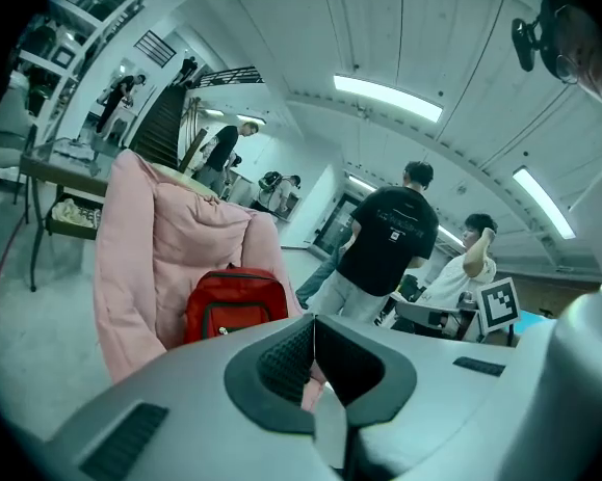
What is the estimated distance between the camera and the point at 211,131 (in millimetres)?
4631

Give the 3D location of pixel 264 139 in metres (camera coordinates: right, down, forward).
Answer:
(-1.061, -2.864, 3.989)

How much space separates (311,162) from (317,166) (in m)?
0.196

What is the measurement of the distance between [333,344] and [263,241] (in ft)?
2.028

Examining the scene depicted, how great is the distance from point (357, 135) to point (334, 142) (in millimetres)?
844

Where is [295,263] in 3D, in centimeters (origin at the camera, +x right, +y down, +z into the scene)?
(-11.9, 51.5, 350.3)

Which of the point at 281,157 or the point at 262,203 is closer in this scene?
the point at 262,203

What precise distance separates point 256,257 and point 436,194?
3.778 m

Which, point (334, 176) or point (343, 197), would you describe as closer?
point (334, 176)

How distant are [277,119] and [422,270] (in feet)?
20.122

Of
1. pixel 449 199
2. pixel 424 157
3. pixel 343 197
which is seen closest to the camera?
pixel 424 157

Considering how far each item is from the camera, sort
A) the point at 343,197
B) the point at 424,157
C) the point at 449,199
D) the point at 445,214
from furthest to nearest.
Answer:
the point at 343,197, the point at 445,214, the point at 449,199, the point at 424,157

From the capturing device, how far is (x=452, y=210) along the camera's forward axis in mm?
2577

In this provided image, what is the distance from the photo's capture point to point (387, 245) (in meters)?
0.774

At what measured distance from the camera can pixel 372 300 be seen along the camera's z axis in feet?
2.671

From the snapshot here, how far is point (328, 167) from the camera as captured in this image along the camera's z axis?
347.9 centimetres

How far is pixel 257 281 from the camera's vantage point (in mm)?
454

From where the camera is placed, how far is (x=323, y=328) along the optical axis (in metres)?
0.089

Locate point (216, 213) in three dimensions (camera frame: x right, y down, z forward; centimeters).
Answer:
(-27.7, -8.9, 48.3)

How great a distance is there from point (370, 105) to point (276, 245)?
257.9 cm

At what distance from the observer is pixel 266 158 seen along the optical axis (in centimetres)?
390.2

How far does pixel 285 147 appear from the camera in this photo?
3.757 metres

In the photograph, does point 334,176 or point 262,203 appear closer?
point 262,203
